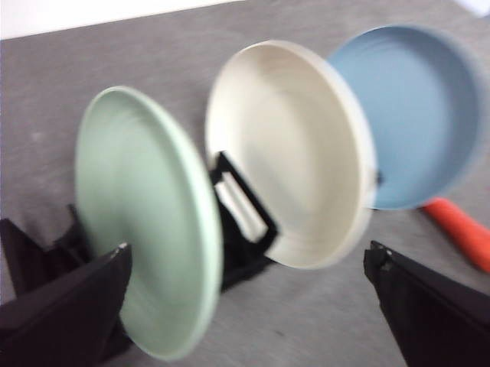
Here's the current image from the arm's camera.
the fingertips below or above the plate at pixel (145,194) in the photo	Below
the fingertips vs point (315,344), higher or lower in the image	Higher
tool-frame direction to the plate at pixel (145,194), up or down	Down
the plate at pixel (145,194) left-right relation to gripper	Left
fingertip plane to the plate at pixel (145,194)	13.8 centimetres
